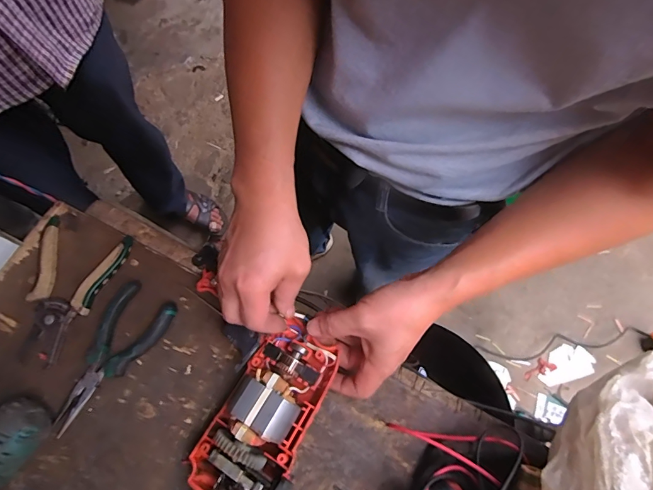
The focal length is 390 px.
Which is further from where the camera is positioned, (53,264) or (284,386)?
(53,264)

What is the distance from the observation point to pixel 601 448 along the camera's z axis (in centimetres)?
28.8

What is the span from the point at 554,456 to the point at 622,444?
47 millimetres

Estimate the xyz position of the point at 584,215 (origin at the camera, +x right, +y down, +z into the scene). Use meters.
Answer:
(0.205, -0.023, 0.313)

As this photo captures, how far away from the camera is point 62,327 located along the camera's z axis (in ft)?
1.354

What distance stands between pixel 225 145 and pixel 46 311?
3.622 ft

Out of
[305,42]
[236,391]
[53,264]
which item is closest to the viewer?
[305,42]

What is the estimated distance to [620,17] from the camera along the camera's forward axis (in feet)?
0.632

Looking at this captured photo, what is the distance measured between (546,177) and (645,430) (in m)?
0.212

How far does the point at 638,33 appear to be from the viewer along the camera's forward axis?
0.194m

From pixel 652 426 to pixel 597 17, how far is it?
0.964ft

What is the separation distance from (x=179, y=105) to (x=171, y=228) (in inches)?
20.08

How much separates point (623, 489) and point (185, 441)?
364 millimetres

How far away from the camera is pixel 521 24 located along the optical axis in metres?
0.233

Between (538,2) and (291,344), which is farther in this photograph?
(291,344)

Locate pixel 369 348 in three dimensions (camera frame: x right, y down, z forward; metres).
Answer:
(0.039, 0.095, 0.360)

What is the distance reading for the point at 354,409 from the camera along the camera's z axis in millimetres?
405

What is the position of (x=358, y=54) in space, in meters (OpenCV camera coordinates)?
(0.026, -0.155, 0.320)

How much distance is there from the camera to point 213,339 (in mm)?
425

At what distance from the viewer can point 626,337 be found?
4.042ft

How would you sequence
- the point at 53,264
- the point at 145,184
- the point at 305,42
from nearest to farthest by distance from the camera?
the point at 305,42 < the point at 53,264 < the point at 145,184

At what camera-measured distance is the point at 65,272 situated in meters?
0.438

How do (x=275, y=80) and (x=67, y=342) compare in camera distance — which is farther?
(x=67, y=342)
